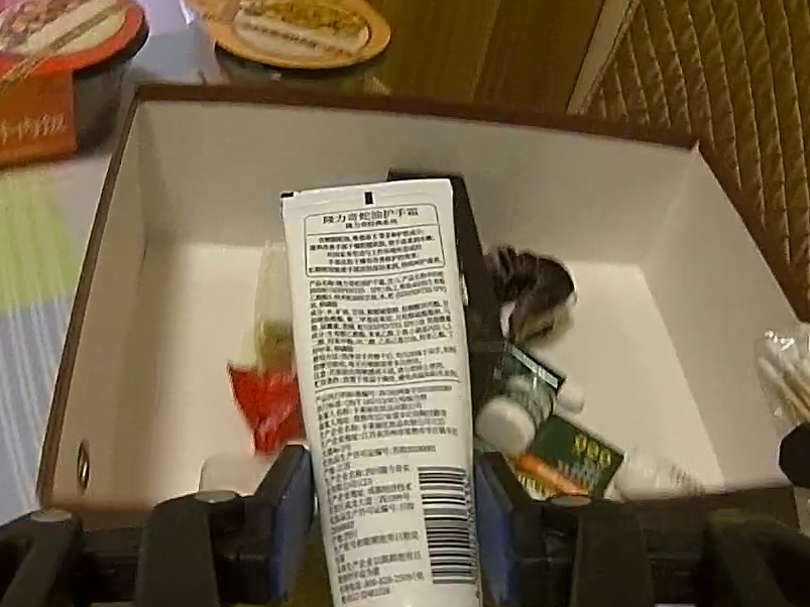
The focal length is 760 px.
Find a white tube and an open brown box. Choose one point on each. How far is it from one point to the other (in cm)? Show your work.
White tube: pixel (386, 389), depth ~ 15.7 cm
Open brown box: pixel (623, 208), depth ~ 46.6 cm
Gap across the image ~ 16.3 cm
Depth gap = 46.6 - 15.7 = 30.9 cm
Straight-line distance = sqrt(gap across the image**2 + depth gap**2) = sqrt(16.3**2 + 30.9**2) = 34.9 cm
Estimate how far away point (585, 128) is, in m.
0.420
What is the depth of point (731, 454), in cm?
38.9
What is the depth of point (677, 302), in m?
0.460
